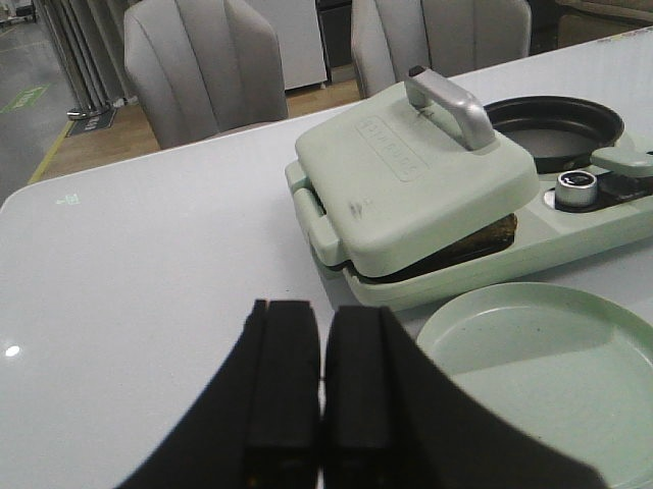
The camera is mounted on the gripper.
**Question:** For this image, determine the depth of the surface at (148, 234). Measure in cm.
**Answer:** About 64.8 centimeters from the camera.

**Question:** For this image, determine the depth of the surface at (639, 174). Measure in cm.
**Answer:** About 41.4 centimeters from the camera.

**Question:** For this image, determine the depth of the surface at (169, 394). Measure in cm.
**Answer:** About 42.1 centimeters from the camera.

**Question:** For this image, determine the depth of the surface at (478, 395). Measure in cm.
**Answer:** About 36.6 centimeters from the camera.

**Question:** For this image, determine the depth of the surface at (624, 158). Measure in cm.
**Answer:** About 42.8 centimeters from the camera.

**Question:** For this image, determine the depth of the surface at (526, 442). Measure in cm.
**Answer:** About 6.7 centimeters from the camera.

